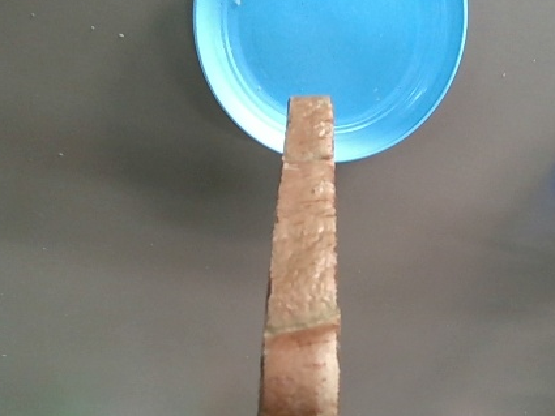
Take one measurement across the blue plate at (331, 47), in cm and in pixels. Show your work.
Real size ≈ 19.6 cm
Edges: (197, 56), (461, 56)
Apparent size = 461 - 197 = 264 px
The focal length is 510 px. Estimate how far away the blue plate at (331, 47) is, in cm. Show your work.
Distance = focal length × real size / apparent size = 510 × 19.6 / 264 = 37.9 cm
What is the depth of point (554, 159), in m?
0.482
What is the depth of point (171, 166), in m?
0.429
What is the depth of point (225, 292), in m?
0.518
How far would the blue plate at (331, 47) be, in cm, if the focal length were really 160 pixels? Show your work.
Distance = focal length × real size / apparent size = 160 × 19.6 / 264 = 11.9 cm
